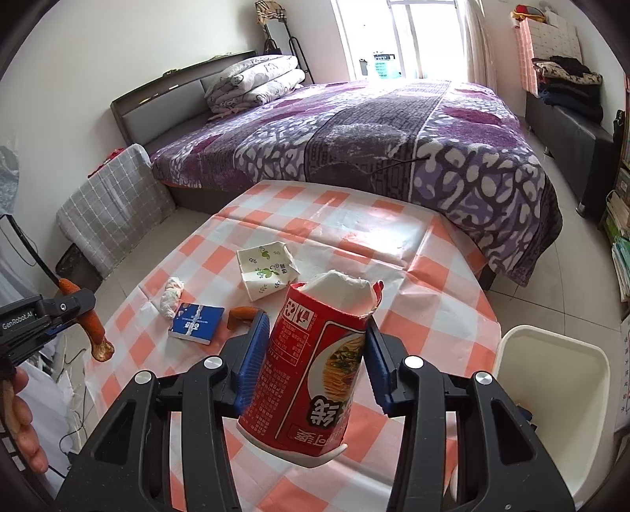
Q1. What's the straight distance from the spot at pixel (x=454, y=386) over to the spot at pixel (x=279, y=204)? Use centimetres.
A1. Roughly 47.3 centimetres.

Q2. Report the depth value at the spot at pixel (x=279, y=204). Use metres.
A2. Roughly 0.496 metres.

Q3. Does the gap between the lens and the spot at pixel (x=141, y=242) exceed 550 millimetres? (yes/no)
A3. Yes.

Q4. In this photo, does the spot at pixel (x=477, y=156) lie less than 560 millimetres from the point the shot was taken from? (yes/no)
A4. Yes.

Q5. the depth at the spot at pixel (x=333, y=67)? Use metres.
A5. Roughly 1.994 metres.

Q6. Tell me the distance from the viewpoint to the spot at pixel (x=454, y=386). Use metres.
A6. Roughly 0.067 metres.

